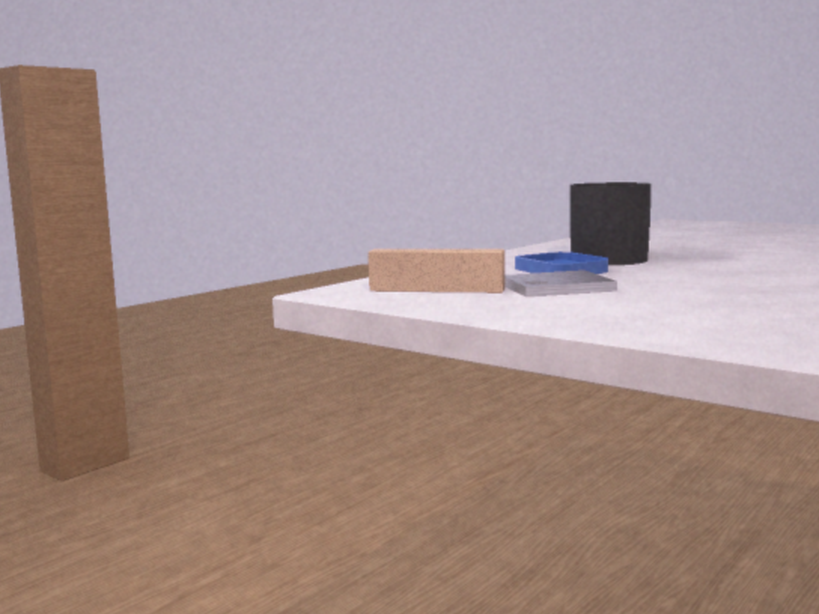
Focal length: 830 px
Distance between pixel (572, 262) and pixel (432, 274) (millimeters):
196 millimetres
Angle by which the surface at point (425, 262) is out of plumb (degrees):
0°
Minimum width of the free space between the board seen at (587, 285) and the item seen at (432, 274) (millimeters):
5 millimetres
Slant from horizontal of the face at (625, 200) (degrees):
90°
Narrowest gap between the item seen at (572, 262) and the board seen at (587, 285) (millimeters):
17 millimetres
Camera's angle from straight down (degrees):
79°
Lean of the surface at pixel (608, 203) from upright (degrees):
0°
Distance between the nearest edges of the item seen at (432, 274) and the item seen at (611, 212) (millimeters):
173 millimetres
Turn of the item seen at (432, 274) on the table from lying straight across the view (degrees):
14°
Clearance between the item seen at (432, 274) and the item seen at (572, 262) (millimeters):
83 millimetres
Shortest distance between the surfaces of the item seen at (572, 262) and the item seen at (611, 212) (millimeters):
9 millimetres
